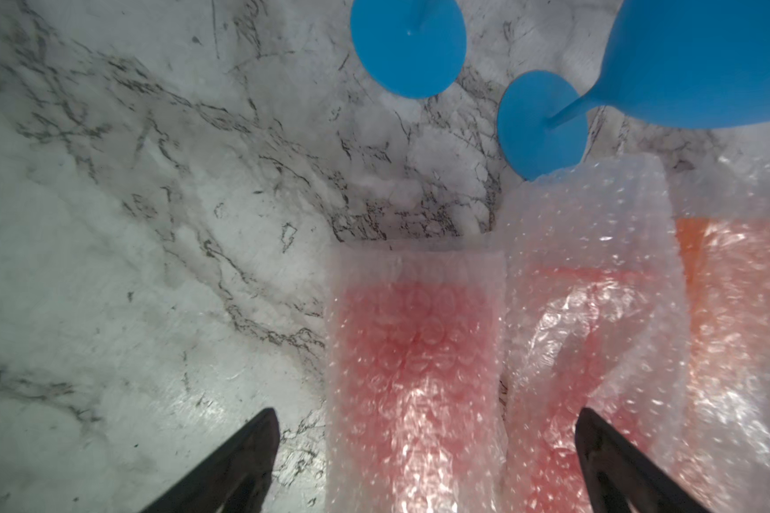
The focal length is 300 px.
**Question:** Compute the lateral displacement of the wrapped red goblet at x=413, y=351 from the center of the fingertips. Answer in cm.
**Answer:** 0.2 cm left

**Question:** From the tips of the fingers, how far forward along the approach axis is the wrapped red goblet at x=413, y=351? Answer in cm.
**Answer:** ~2.1 cm

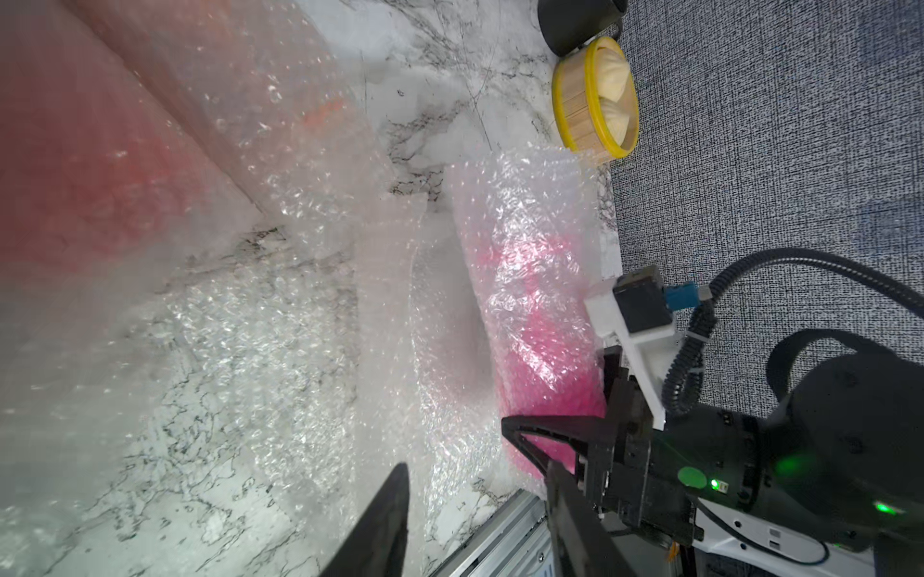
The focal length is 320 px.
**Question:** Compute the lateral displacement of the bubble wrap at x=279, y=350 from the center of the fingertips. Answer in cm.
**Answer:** 13.3 cm left

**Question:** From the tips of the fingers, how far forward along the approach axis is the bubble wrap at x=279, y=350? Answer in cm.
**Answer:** ~12.1 cm

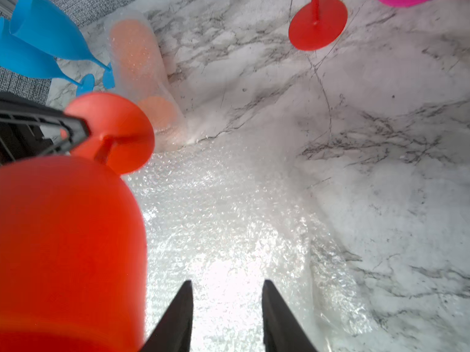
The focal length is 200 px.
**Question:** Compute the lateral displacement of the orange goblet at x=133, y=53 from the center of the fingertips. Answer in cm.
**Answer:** 16.2 cm left

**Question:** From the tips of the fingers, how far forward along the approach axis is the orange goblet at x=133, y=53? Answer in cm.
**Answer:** ~33.0 cm

